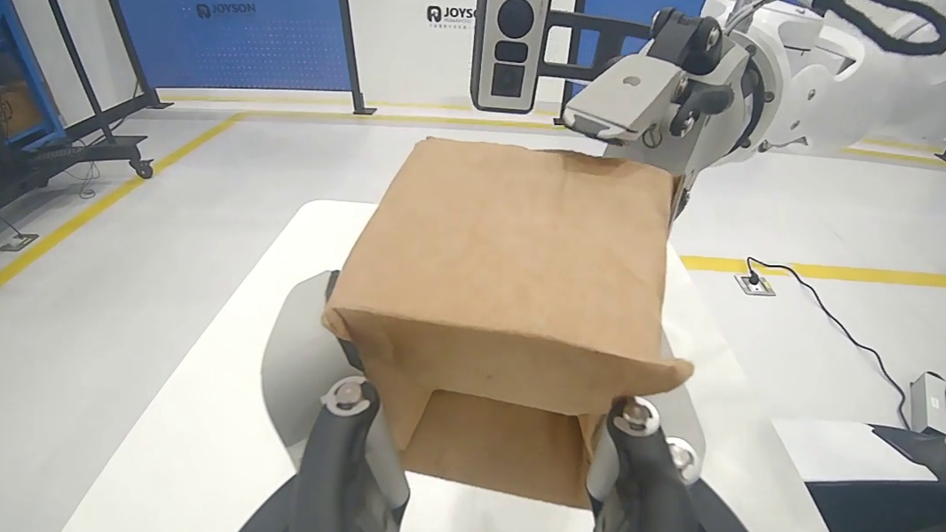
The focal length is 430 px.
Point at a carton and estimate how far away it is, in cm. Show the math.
Location: (507, 262)
Opposite edges: (338, 278), (663, 348)
Apparent span = √((663 − 338)² + (348 − 278)²) = 332 px
Physical span ≈ 7.3 cm
Distance = focal length × physical span ÷ apparent span = 430 × 7.3 ÷ 332 = 9.5 cm
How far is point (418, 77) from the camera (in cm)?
279.9
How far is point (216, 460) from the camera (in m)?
0.343
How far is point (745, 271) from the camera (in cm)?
172.0
